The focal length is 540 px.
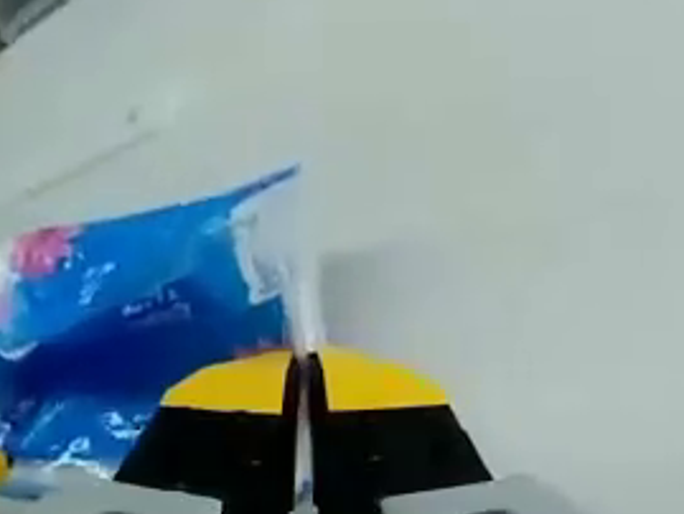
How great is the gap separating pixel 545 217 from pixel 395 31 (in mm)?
145

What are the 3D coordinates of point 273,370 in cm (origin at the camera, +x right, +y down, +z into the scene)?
(-1.3, 2.3, 10.6)

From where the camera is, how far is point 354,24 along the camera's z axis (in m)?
0.284

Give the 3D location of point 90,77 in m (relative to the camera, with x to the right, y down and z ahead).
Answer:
(-0.248, -0.167, 0.467)

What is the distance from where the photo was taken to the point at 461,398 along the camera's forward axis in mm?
148

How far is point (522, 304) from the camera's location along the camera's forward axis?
0.154 meters

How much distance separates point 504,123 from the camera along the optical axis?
0.635ft

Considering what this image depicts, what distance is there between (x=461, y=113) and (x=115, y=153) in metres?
0.240

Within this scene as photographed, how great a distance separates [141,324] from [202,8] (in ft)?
1.194

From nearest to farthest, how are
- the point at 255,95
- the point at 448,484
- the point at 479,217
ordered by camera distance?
the point at 448,484, the point at 479,217, the point at 255,95

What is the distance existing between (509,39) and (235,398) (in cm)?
19.3

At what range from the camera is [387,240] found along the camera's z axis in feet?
0.630

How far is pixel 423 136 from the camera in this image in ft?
0.692

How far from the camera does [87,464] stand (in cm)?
14.1

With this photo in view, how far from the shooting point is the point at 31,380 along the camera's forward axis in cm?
15.8

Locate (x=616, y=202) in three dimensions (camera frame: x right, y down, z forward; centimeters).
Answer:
(8.6, -1.2, 15.4)

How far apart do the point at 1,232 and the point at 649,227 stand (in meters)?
0.417

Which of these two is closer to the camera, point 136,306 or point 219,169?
point 136,306

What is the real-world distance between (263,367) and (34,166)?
0.399 meters

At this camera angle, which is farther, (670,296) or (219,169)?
(219,169)

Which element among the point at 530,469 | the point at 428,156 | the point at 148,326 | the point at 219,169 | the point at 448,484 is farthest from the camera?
the point at 219,169

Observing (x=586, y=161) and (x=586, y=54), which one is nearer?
(x=586, y=161)

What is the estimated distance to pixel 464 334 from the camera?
15.9 cm
